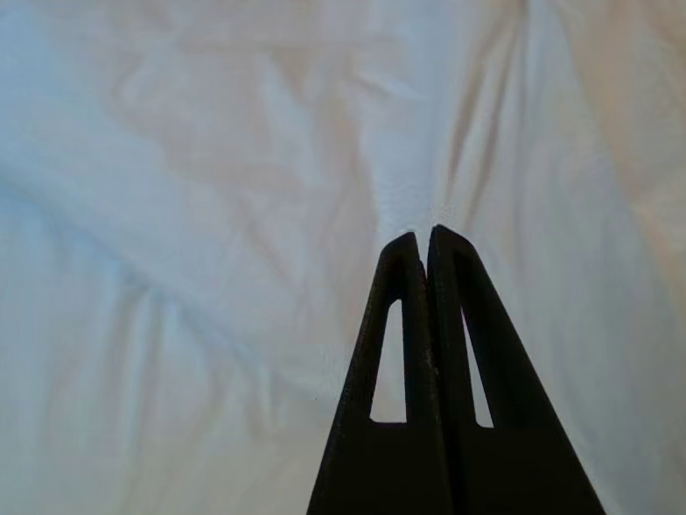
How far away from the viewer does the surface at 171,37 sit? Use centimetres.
About 41.3 centimetres
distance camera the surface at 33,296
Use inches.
About 16.8 inches
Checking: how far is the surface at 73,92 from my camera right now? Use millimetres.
About 391 millimetres
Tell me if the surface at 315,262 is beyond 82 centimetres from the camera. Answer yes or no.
No
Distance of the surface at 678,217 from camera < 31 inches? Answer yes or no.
Yes
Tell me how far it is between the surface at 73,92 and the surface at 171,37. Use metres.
About 0.077 metres
